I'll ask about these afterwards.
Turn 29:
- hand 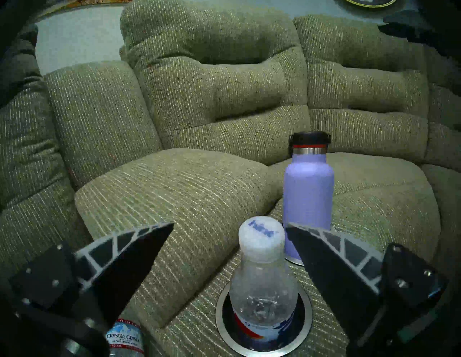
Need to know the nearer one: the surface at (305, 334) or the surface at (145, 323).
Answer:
the surface at (305, 334)
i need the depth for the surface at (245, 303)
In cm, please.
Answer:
14.0 centimeters
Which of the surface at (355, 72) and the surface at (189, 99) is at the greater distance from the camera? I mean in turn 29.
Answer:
the surface at (355, 72)
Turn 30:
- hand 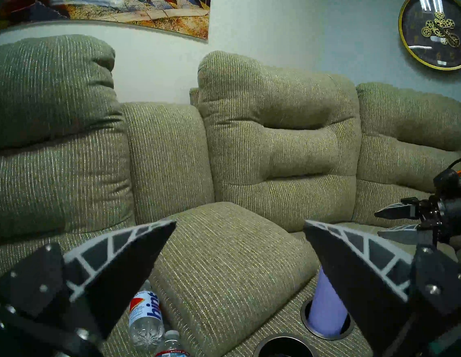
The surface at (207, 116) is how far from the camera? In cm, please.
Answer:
70.8 centimeters
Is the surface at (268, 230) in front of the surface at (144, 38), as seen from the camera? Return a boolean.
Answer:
true
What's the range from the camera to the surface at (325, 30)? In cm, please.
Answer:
135.9 centimeters
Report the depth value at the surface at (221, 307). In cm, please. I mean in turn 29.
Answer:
18.8 centimeters
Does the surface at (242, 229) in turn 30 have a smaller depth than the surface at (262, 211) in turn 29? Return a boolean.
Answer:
false
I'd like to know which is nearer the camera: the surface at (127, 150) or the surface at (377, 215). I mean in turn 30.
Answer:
the surface at (377, 215)
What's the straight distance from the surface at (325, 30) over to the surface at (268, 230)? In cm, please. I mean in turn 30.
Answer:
171.4 centimeters
